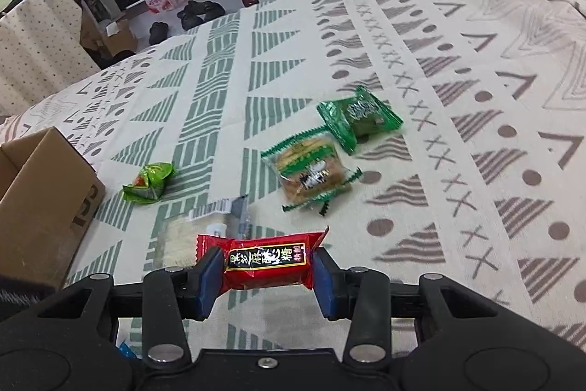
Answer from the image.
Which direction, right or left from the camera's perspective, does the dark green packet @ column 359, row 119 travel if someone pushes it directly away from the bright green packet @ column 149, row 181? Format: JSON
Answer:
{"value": "right"}
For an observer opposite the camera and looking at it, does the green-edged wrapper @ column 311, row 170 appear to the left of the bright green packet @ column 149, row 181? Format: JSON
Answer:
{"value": "yes"}
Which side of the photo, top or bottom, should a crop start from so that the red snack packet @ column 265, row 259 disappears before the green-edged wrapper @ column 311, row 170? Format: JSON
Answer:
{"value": "bottom"}
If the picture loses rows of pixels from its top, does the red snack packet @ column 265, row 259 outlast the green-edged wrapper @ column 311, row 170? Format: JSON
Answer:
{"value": "yes"}
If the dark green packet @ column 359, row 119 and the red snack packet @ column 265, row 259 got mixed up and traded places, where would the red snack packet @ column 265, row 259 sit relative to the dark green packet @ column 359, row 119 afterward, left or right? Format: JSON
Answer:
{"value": "right"}
